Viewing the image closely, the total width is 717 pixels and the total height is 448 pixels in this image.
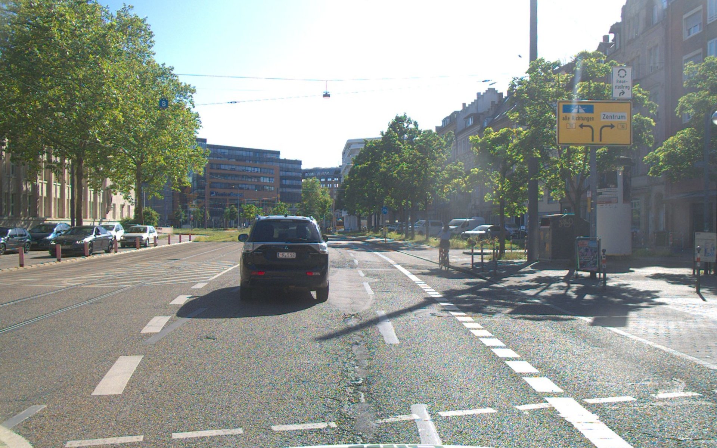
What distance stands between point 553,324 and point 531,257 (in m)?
15.2

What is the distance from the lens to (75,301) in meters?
12.4

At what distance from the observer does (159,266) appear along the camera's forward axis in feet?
73.3

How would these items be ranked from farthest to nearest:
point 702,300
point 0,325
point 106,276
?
point 106,276, point 702,300, point 0,325

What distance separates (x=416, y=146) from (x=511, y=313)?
38.9m

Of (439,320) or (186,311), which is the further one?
(186,311)

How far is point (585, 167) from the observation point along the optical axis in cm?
2034

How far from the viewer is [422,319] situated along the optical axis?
390 inches

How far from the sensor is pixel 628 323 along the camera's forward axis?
9799 mm

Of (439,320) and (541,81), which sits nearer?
(439,320)

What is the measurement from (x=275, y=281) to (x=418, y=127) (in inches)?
1977

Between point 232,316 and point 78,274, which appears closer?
point 232,316

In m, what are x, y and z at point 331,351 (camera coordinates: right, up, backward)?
(-0.40, -1.53, -7.41)

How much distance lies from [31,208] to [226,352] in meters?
59.4

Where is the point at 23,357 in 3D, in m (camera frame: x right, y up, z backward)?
(-3.94, -1.50, -6.96)

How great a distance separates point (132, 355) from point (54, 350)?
1093mm

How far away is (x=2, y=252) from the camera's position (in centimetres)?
3184

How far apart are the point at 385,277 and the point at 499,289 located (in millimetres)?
4294

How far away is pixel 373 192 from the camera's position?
250 ft

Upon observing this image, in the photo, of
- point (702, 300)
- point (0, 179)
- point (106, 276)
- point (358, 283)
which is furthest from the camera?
point (0, 179)

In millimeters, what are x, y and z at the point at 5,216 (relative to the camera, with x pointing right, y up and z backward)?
(-31029, 314, -52155)

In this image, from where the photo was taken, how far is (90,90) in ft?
102

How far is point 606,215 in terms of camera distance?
24830 millimetres
